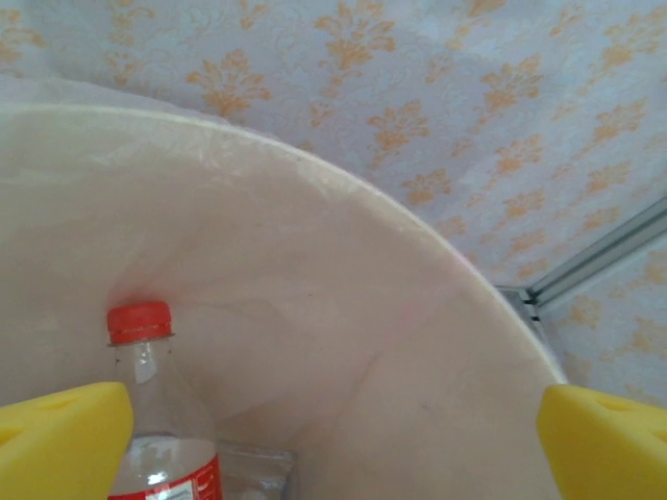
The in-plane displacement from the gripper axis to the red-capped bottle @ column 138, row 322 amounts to 9.9 cm to the left and 5.0 cm down.
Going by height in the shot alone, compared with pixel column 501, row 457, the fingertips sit higher.
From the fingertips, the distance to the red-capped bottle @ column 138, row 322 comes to 14.9 cm.
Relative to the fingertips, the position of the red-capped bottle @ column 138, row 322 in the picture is higher.
